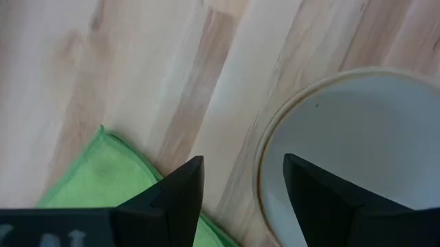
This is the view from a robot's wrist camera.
| the green cloth seen at (104, 174) forward separation from the jaw tips along the approach axis | 8 centimeters |
| the green cloth seen at (104, 174) horizontal side vs hand | left |
